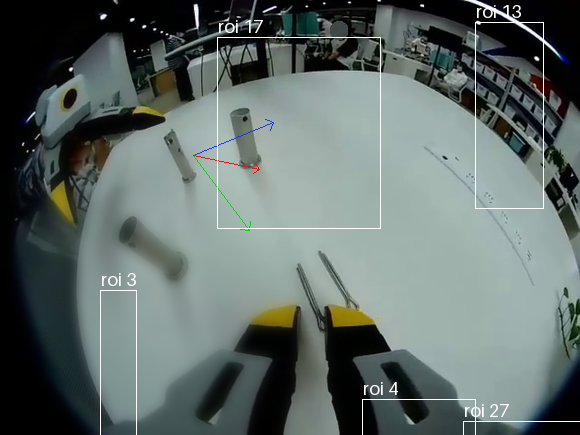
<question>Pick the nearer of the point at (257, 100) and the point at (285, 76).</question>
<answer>point at (257, 100)</answer>
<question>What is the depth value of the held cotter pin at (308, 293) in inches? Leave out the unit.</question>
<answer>5.1</answer>
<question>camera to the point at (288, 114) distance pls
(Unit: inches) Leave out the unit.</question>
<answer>10.9</answer>
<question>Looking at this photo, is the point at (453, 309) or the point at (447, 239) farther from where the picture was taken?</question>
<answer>point at (447, 239)</answer>
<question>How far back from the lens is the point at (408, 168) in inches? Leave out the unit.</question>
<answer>8.2</answer>
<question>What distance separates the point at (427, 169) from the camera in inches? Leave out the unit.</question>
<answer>8.3</answer>
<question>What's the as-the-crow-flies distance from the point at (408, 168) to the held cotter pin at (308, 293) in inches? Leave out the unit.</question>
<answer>7.5</answer>
